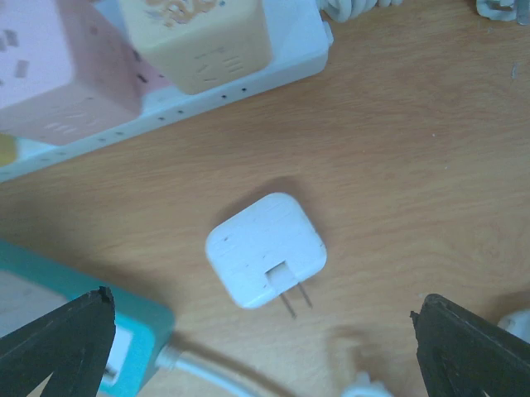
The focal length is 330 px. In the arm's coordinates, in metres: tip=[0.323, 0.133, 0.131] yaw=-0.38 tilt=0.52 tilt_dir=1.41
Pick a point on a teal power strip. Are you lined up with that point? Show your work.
Teal power strip: pixel (37, 284)
Spot straight below the gripper: (286, 262)
Gap right in the image ≈ -0.144 m
Gap up in the image ≈ -0.013 m
Image right, in the arm's axes = (cos(yaw), sin(yaw)) = (cos(-0.38), sin(-0.38)) = (0.929, -0.371)
Image up, in the arm's axes = (-sin(yaw), cos(yaw)) = (0.371, 0.929)
Move = gap right × image right + gap up × image up = -0.144 × (0.929, -0.371) + (-0.013) × (0.371, 0.929) = (-0.139, 0.041) m
New position = tip + move = (0.323, 0.133) + (-0.139, 0.041) = (0.184, 0.174) m
Length of the move = √((-0.139)² + 0.041²) = 0.145 m
Lined up (within 0.02 m)? 0.145 ≥ 0.02, so no
